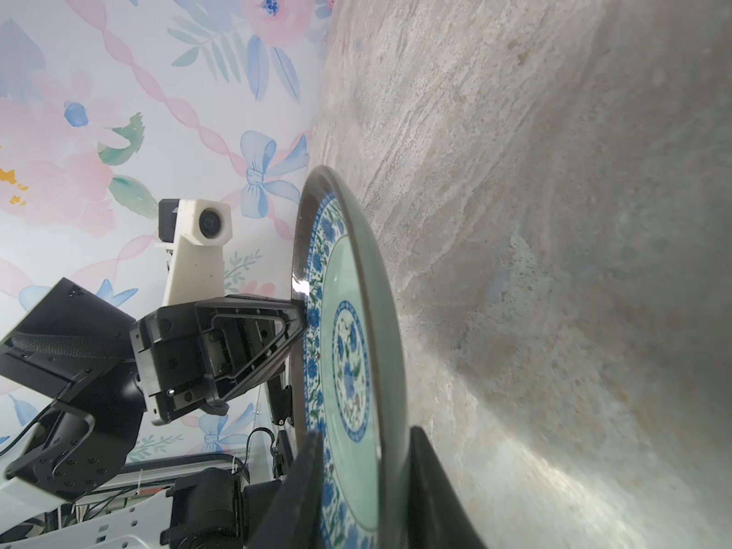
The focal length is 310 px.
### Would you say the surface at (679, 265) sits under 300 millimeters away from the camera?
Yep.

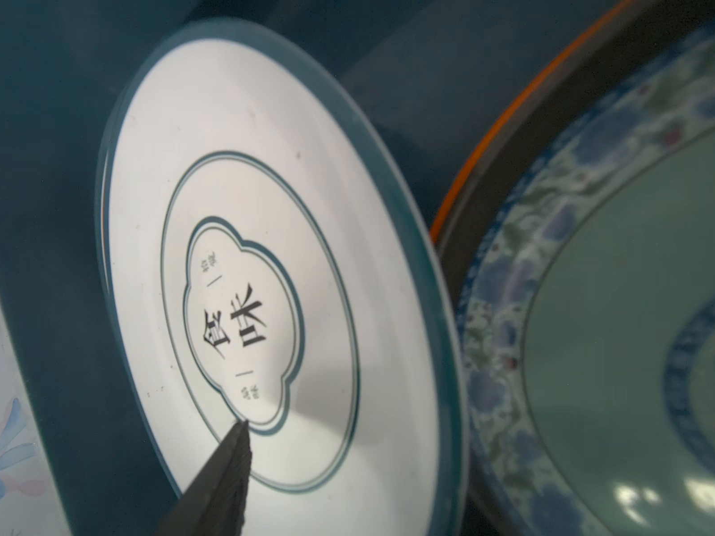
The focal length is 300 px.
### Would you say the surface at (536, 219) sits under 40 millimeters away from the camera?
Nope.

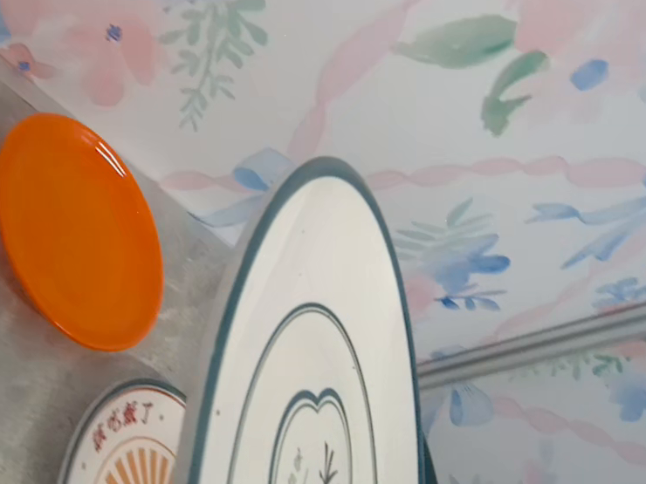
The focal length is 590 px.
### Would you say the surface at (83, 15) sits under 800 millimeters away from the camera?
Yep.

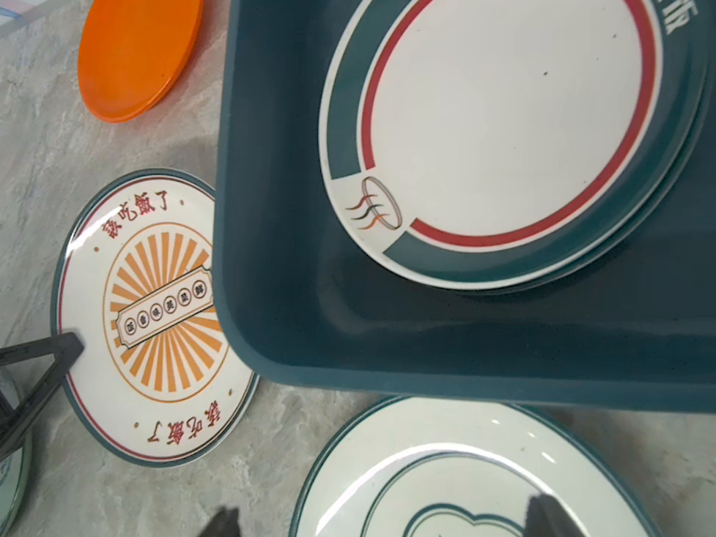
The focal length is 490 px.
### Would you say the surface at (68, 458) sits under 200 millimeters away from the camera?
Nope.

